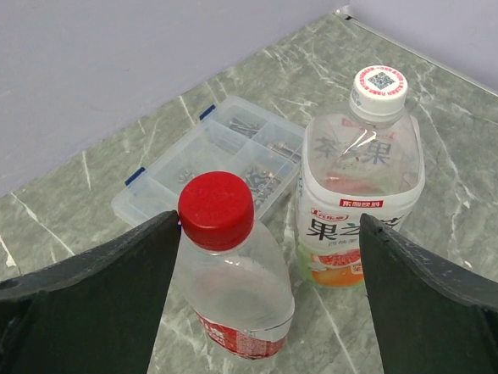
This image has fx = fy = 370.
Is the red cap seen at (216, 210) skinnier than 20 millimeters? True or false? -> False
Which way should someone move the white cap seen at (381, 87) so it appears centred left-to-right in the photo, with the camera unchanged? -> Left
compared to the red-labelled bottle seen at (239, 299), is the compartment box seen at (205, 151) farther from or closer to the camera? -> Farther
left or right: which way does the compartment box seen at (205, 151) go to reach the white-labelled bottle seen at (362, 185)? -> Right
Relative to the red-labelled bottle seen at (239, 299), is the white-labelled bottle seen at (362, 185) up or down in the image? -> Up
